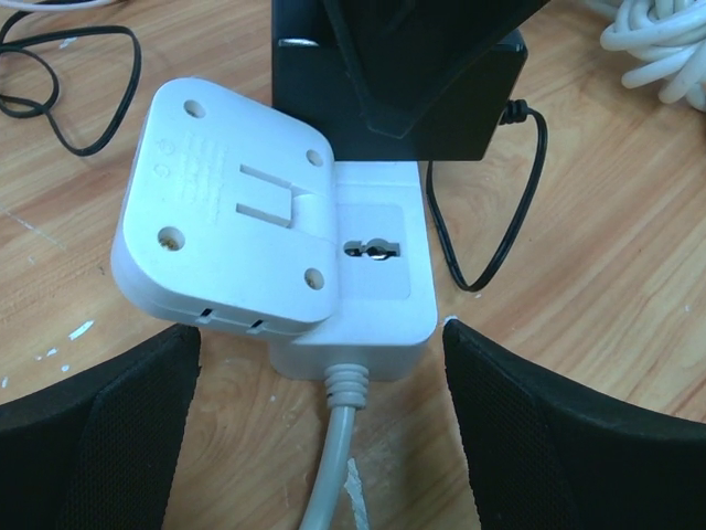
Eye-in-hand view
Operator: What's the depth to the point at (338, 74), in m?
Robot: 0.131 metres
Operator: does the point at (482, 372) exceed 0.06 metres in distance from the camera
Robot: yes
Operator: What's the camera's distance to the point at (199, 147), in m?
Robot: 0.117 metres
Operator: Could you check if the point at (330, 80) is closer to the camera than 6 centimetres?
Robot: no
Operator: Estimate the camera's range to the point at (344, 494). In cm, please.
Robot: 13.7 centimetres
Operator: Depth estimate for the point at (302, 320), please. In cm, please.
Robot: 11.4 centimetres
